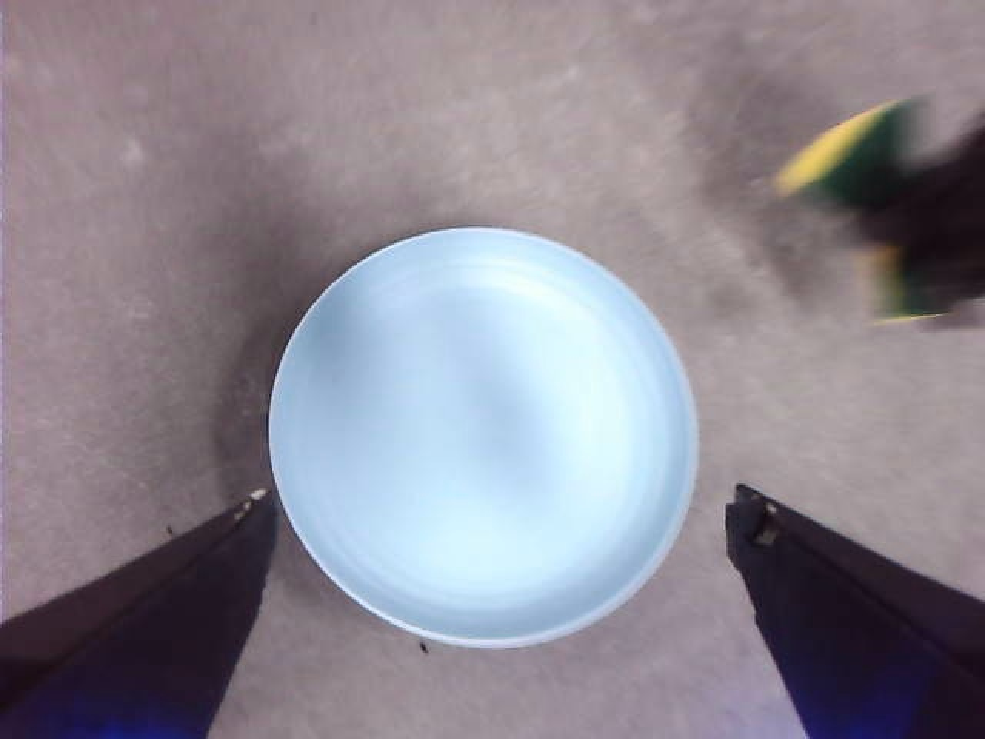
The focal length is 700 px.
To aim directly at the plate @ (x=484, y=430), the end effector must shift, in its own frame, down.
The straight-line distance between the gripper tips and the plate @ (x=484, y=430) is 215 millimetres.
